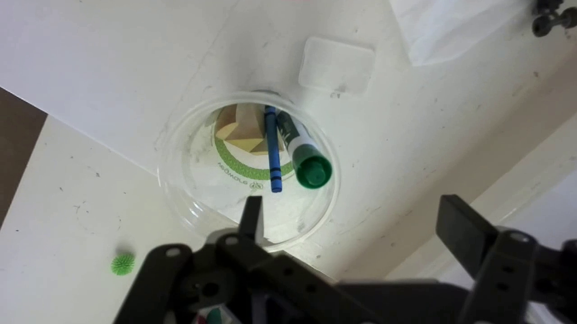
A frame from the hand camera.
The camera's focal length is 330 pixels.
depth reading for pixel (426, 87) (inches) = 11
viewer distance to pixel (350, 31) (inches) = 10
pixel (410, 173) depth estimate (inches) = 12
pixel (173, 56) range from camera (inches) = 10
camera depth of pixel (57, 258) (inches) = 24
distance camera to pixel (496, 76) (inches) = 10
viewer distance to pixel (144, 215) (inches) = 23
